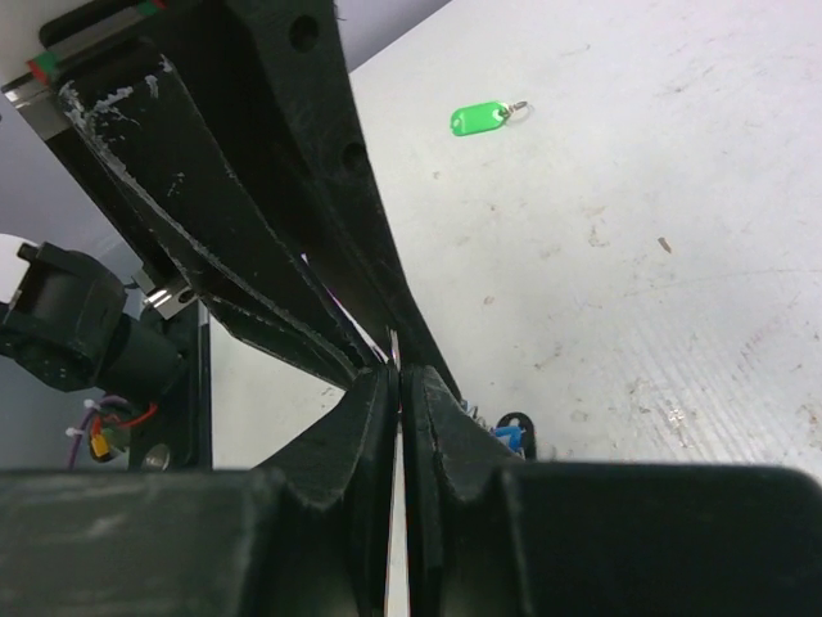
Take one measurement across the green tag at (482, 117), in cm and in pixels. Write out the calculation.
True size ~ 4.6 cm
Opposite edges: (452, 124), (506, 113)
Apparent size = sqrt((506 - 452)**2 + (124 - 113)**2) = 55 px
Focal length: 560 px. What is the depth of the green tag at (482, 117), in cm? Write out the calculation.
Distance = focal length * true size / apparent size = 560 * 4.6 / 55 = 46.8 cm
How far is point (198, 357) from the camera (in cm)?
47.9
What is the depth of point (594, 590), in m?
0.029
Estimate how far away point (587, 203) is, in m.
0.364
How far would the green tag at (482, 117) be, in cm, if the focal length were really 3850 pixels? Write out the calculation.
Distance = focal length * true size / apparent size = 3850 * 4.6 / 55 = 322.0 cm
